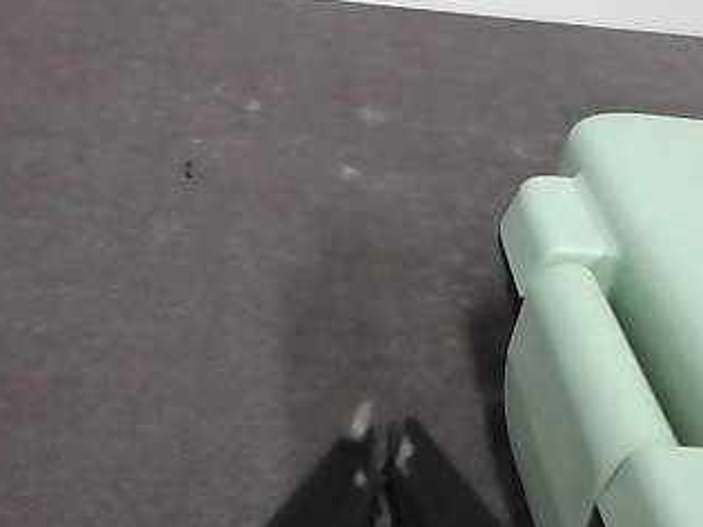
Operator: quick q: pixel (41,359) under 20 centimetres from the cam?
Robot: No.
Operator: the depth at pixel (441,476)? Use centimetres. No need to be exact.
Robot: Approx. 10 centimetres.
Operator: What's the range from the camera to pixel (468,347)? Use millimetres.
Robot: Approx. 374 millimetres.
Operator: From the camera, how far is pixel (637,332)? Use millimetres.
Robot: Approx. 267 millimetres.
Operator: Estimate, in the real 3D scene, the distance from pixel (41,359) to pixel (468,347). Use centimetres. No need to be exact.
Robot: Approx. 15 centimetres.
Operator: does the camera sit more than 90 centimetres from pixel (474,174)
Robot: No.
